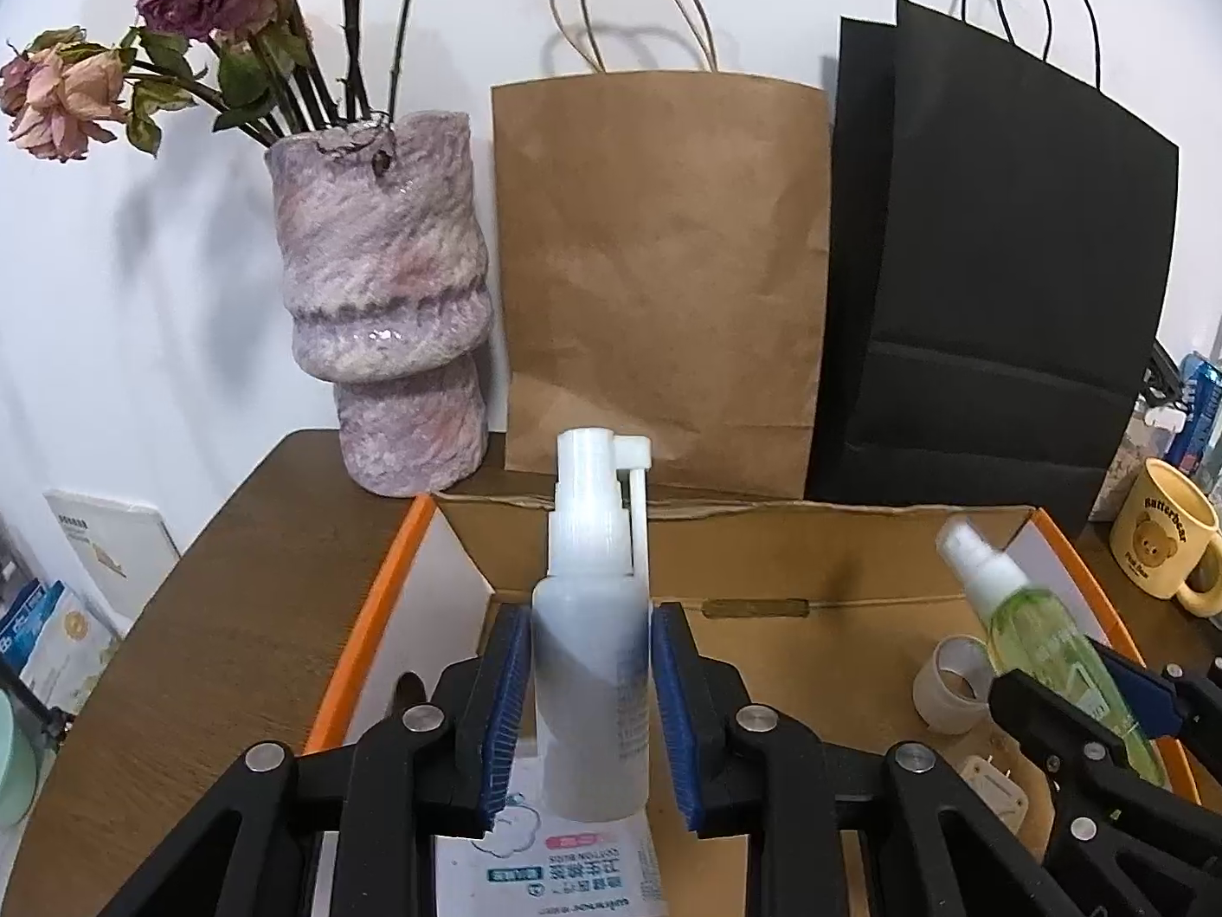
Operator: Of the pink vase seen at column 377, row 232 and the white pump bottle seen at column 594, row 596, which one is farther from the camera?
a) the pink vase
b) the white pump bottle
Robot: a)
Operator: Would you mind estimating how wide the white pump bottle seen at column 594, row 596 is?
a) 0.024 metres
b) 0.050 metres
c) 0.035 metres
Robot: a)
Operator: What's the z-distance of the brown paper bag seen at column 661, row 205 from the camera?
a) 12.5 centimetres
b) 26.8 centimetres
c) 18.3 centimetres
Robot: b)
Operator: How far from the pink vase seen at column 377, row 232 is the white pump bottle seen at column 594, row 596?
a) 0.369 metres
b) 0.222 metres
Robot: b)
